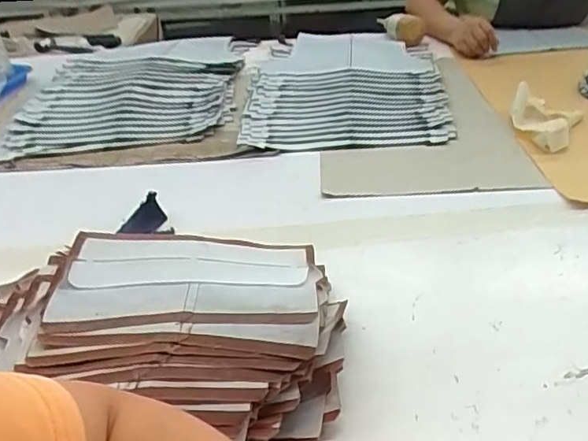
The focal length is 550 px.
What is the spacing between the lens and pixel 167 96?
3.438 ft

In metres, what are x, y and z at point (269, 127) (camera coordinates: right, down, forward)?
(-0.042, -0.163, 0.973)

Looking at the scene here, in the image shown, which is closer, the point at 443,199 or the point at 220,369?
the point at 220,369

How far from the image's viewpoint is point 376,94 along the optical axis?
36.79 inches

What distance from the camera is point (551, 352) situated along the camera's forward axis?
50.5 cm

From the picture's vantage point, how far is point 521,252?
2.051 feet

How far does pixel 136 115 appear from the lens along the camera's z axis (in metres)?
1.024

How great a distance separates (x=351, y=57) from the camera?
3.523 feet

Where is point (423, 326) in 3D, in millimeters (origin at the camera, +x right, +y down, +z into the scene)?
(134, 110, 562)

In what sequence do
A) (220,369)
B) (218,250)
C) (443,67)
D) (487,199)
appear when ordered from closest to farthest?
(220,369) → (218,250) → (487,199) → (443,67)

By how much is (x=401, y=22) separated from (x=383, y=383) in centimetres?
78.3

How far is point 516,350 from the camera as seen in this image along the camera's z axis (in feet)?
1.687

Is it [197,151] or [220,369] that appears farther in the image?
[197,151]

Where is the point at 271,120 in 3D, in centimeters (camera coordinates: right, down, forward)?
(-4.0, -18.0, 99.0)

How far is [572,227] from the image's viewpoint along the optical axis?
656 millimetres

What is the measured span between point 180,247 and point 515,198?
451 millimetres

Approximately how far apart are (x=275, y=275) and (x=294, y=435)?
0.472ft

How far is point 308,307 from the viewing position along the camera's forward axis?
1.567 feet

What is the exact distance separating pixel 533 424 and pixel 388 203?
1.182ft

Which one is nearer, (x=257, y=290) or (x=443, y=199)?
(x=257, y=290)

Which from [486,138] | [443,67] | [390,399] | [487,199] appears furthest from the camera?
[443,67]

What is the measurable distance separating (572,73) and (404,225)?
0.630 metres

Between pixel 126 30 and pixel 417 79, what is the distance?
110.8 centimetres
